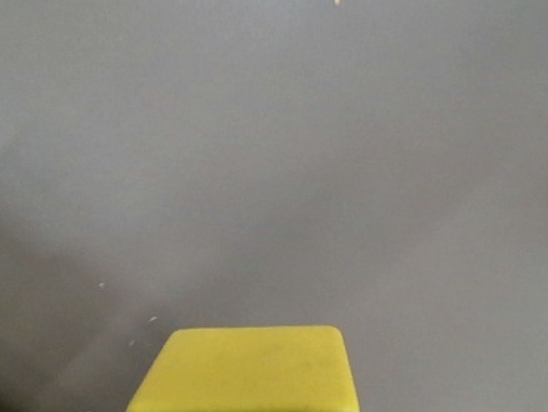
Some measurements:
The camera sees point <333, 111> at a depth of forty-eight centimetres.
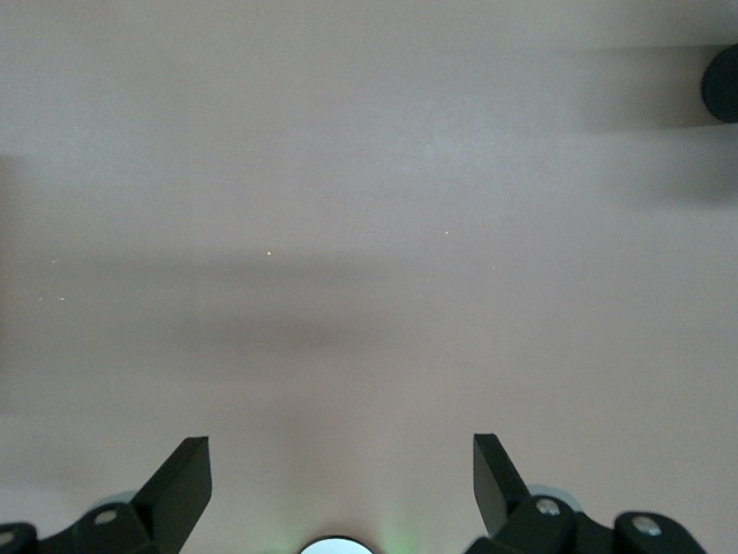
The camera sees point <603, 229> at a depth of sixty-one centimetres.
